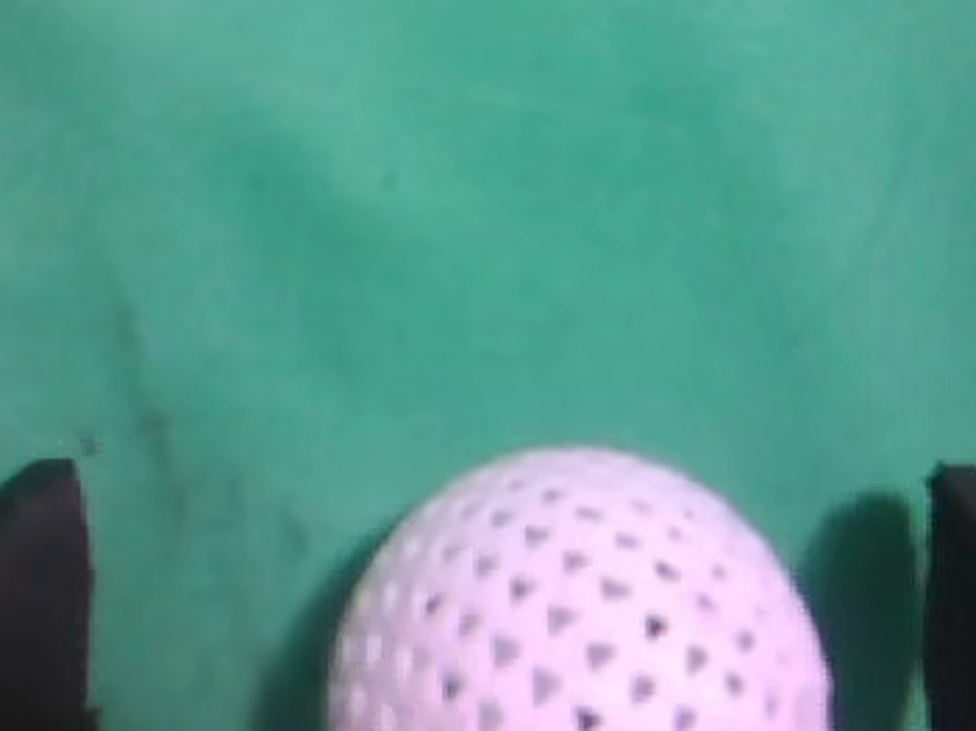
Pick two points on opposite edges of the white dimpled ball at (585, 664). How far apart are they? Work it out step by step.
Physical size ~ 3.9 cm
Endpoints: (335, 664), (824, 664)
Size in the image = 824 - 335 = 489 px
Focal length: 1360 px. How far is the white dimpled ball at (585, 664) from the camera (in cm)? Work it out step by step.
Distance = focal length * physical size / size in the image = 1360 * 3.9 / 489 = 10.8 cm
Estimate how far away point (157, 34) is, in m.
0.132
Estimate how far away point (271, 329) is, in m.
0.133
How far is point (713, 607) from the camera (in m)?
0.103
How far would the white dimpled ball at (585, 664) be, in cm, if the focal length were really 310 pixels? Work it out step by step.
Distance = focal length * physical size / size in the image = 310 * 3.9 / 489 = 2.5 cm
